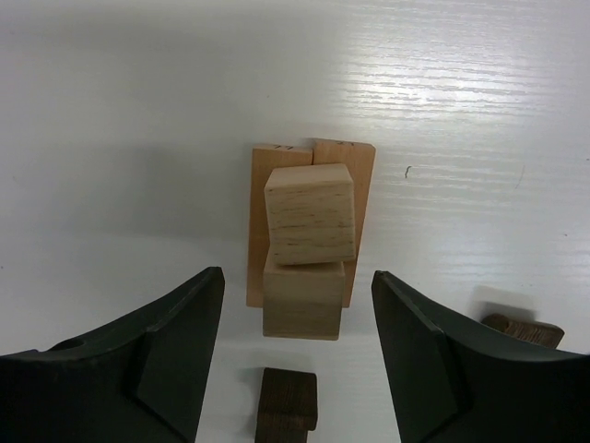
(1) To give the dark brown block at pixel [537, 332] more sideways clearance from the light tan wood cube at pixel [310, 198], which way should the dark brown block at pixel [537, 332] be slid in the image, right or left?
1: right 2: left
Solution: 1: right
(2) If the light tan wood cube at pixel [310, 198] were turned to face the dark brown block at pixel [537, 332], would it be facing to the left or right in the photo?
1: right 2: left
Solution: 1: right
